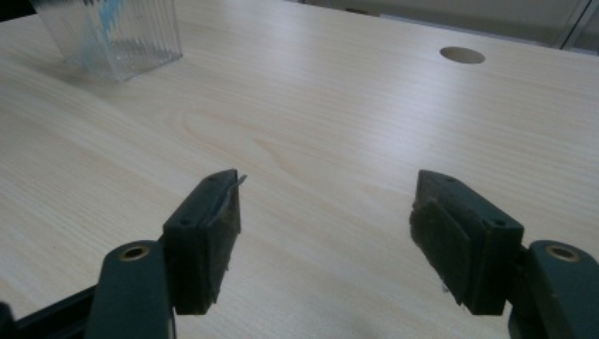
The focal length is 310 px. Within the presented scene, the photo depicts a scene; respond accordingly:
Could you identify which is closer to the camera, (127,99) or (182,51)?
(127,99)

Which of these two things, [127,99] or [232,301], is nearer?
[232,301]

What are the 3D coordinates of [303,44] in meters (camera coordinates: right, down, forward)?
(0.005, -0.150, 0.368)

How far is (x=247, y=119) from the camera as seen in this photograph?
0.814ft

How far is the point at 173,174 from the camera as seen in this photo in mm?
200

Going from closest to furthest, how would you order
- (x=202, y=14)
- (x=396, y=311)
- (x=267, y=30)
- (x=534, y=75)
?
(x=396, y=311)
(x=534, y=75)
(x=267, y=30)
(x=202, y=14)

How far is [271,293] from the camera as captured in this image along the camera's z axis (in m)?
0.143

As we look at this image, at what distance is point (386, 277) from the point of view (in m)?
0.149

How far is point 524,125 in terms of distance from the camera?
248mm

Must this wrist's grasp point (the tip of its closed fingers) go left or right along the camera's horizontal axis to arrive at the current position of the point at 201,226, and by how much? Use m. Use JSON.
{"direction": "left", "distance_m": 0.030}

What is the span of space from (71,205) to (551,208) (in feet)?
0.937

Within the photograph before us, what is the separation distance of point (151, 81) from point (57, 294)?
0.692ft

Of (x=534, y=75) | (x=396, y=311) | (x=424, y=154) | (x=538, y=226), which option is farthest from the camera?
(x=534, y=75)

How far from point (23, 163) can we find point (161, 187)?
0.334ft

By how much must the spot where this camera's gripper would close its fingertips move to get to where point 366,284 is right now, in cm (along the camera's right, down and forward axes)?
(2.3, 4.8, 3.4)

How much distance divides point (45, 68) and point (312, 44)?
0.284 m

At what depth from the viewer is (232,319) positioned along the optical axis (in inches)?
5.26

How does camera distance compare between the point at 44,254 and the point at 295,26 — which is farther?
the point at 295,26

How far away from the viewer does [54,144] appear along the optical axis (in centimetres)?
22.1

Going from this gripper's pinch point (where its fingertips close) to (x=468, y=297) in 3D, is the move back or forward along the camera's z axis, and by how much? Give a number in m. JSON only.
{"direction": "back", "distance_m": 0.039}

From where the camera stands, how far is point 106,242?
0.161m

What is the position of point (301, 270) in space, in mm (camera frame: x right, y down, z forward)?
(1, 50, 151)

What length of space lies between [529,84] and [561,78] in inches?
1.69

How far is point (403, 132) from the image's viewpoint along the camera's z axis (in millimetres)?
238

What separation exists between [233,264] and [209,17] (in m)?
0.397

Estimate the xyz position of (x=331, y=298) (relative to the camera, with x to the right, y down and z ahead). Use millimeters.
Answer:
(15, 60, 141)

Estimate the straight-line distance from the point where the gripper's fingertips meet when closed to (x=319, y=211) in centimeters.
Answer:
7.0
